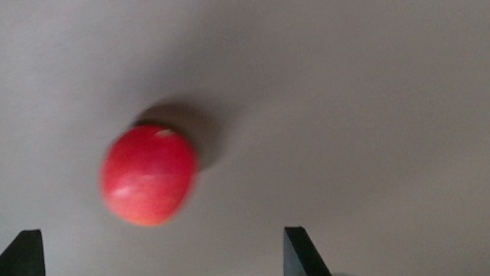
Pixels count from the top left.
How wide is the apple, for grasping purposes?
approx. 69 mm
